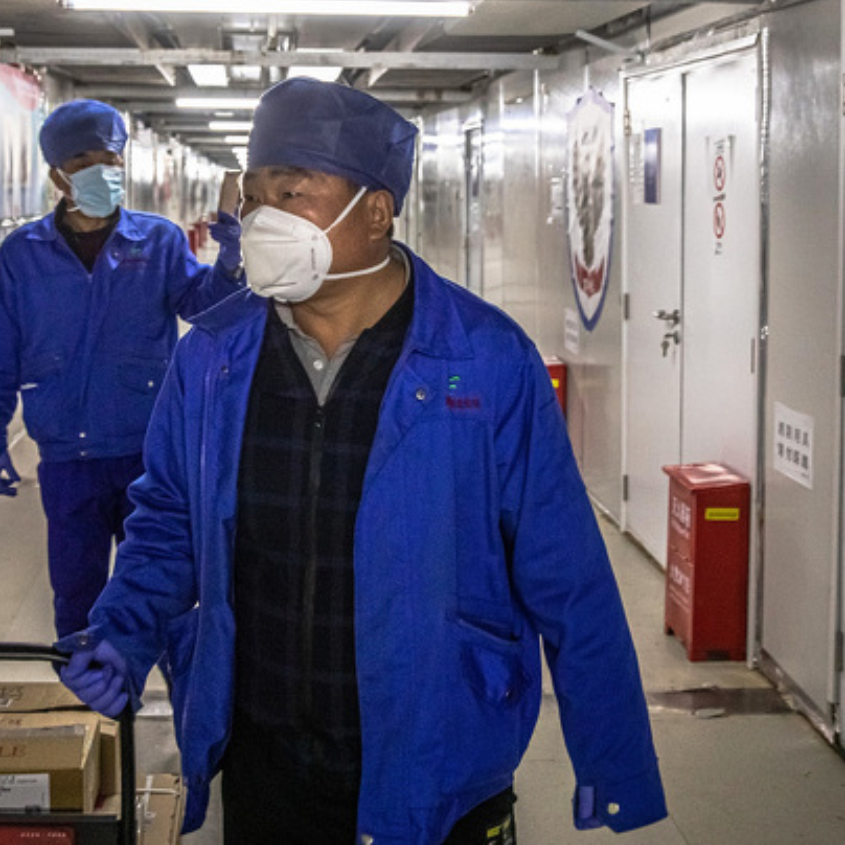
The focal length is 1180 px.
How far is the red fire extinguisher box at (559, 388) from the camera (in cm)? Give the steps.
Edge pixels: (546, 356), (567, 417)
Physical size ≈ 37.3 cm
Size in the image = sqrt((567 - 546)^2 + (417 - 356)^2) = 65 px
Distance = focal length * physical size / size in the image = 1180 * 37.3 / 65 = 677.1 cm
